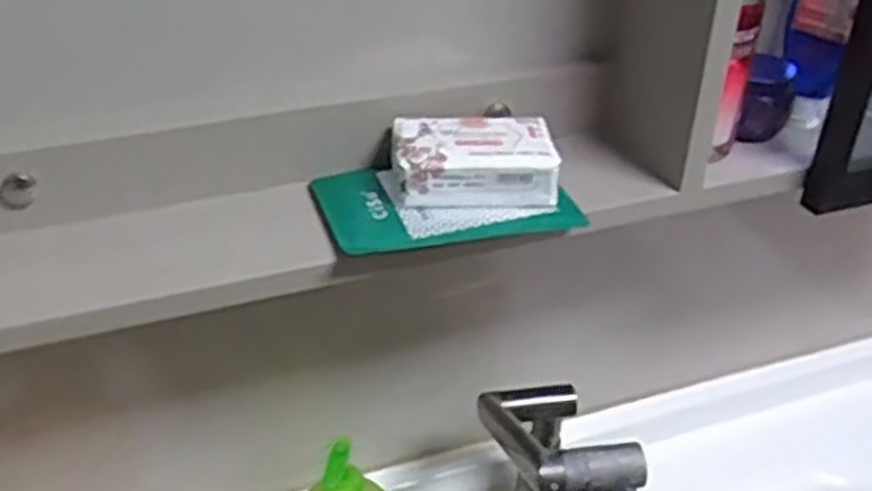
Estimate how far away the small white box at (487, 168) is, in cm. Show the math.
Edges: (391, 161), (561, 161)
Real span ≈ 10.8 cm
Span in the image = 561 - 391 = 170 px
Focal length ≈ 900 px
Distance from the camera = focal length * real span / span in the image = 900 * 10.8 / 170 = 57.2 cm
